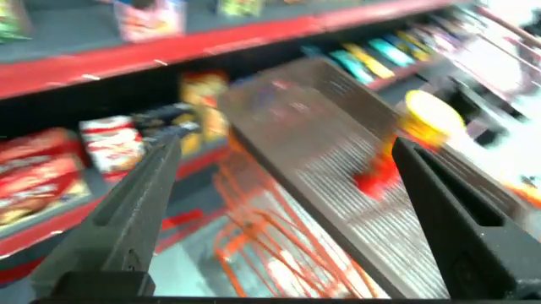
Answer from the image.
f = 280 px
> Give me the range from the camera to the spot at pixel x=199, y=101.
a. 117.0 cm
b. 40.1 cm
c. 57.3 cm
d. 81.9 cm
d
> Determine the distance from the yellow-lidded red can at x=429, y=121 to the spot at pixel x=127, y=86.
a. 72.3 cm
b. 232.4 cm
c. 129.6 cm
a
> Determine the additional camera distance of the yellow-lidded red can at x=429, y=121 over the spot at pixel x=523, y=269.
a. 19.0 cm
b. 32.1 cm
b
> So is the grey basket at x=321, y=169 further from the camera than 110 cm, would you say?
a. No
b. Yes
a
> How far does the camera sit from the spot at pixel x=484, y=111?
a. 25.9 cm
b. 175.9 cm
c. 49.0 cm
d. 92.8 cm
b
